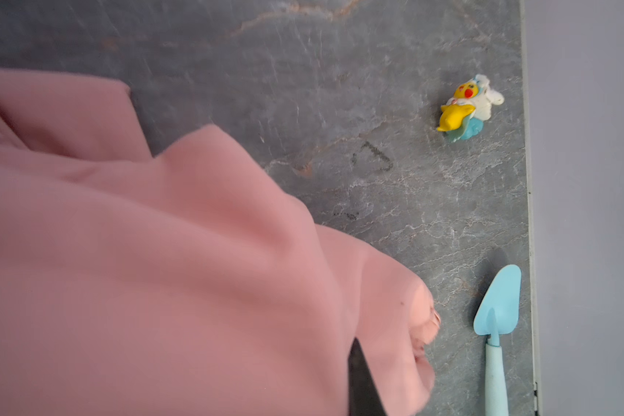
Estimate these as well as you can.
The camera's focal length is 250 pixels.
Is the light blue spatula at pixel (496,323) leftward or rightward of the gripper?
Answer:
right
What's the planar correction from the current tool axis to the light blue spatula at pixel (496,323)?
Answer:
right 200 mm / down 169 mm
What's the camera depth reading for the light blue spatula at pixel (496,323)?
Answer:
about 309 mm
